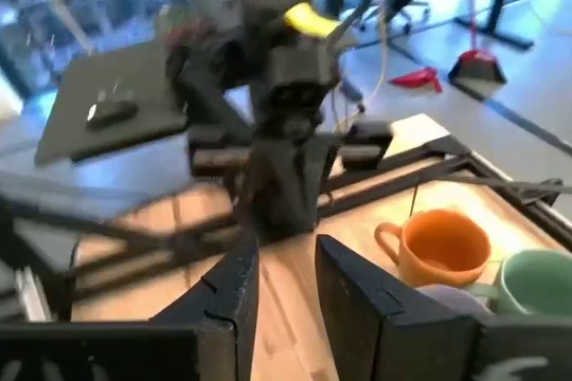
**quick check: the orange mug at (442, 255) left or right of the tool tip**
right

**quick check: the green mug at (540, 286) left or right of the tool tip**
right

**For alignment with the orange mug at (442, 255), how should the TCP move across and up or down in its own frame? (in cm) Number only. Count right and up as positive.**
(22, -17)

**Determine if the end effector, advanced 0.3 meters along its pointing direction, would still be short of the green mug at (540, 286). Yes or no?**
no

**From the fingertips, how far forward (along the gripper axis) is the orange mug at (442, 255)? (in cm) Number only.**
27

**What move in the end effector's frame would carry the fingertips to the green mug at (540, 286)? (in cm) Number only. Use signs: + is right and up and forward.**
(28, -16, 20)

